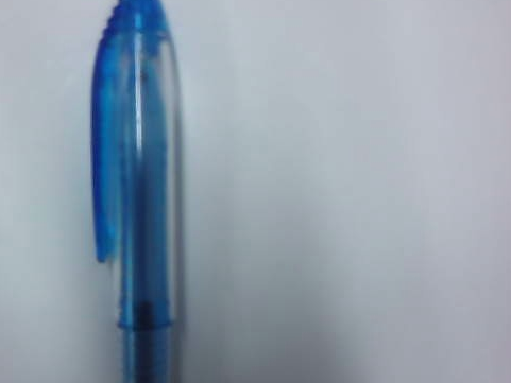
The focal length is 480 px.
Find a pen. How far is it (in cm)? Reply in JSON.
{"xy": [134, 107], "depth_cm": 8.7}
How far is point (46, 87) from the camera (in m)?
0.10
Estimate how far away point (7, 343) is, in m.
0.10
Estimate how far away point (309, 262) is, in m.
0.10
